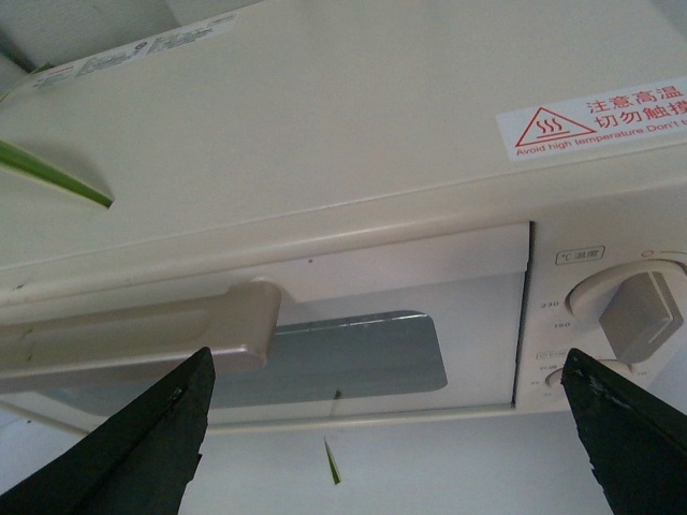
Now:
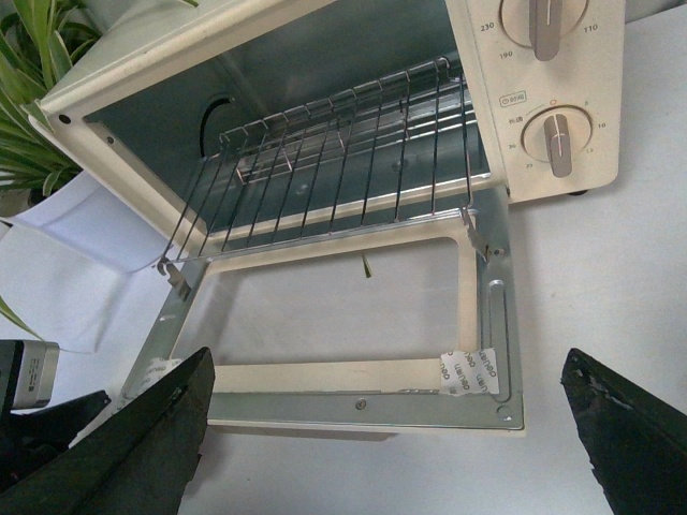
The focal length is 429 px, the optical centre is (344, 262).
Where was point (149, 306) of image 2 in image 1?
hidden
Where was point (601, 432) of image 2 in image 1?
on the gripper
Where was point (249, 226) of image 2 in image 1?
hidden
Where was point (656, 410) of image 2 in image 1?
on the gripper
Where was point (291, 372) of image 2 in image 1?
out of view
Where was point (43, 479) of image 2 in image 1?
on the gripper
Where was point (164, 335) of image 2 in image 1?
out of view
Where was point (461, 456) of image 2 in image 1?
out of view
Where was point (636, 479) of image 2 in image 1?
on the gripper
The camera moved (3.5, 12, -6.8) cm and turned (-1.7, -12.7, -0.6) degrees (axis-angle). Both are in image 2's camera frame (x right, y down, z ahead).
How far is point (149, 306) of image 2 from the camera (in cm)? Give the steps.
Same point in image 1: hidden, so can't triangulate
Estimated depth ≈ 43.5 cm
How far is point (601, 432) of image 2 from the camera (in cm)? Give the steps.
Same point in image 1: it moves with the camera, so can't triangulate
Estimated depth ≈ 8.6 cm
